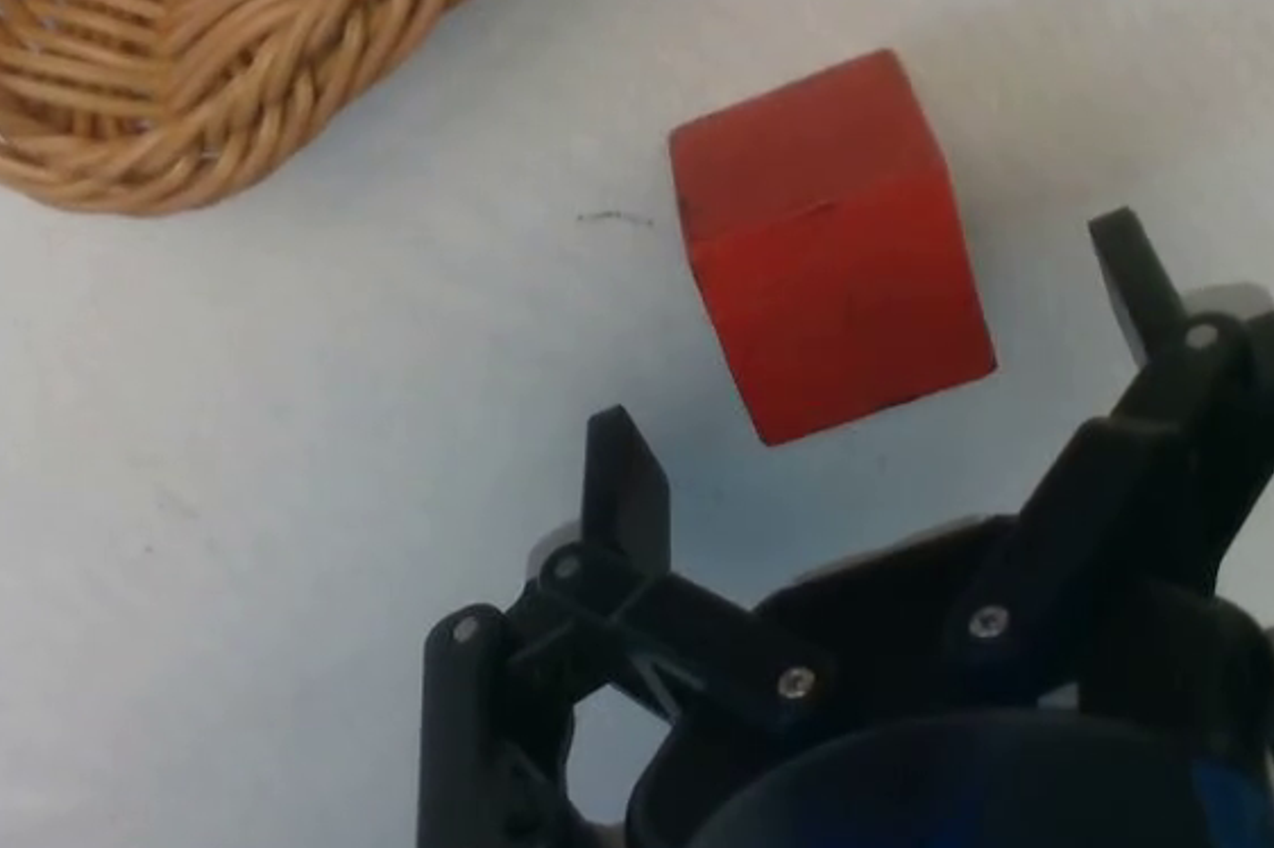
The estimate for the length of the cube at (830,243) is 6.7 centimeters.
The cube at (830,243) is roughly 4.7 centimeters across.
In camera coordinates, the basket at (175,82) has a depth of 21.4 centimeters.
